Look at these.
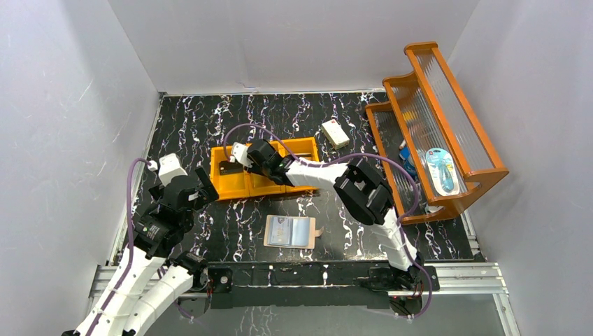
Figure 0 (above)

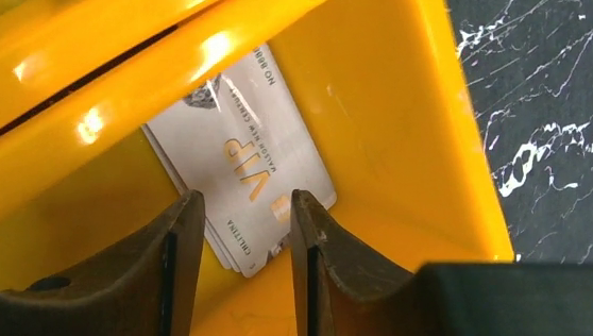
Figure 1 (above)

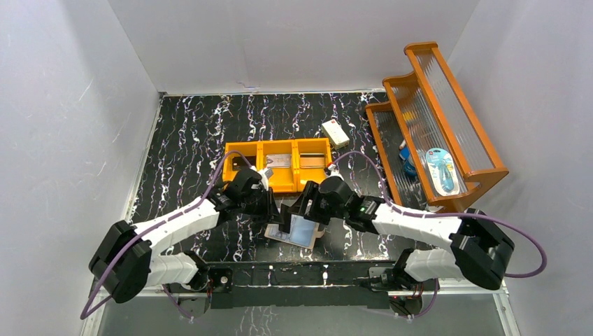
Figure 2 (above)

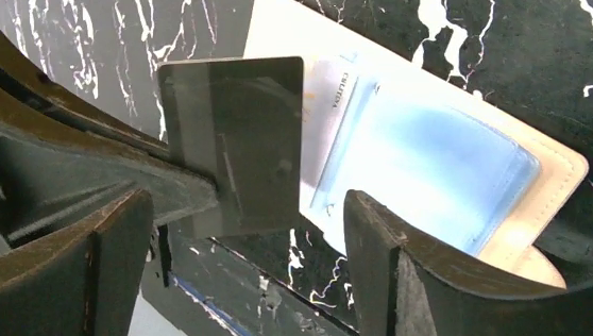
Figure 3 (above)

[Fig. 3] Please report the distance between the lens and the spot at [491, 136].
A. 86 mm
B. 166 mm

B

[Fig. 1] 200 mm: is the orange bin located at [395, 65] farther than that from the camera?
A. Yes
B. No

B

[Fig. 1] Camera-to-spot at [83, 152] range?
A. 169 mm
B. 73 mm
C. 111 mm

B

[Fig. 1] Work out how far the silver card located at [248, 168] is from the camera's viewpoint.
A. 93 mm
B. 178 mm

B

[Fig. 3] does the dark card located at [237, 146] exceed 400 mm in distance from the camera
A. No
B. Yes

A

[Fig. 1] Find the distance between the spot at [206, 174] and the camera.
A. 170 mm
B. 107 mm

A

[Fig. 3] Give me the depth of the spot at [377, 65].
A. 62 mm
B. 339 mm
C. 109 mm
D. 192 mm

D

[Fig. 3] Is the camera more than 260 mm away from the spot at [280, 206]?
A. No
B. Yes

A

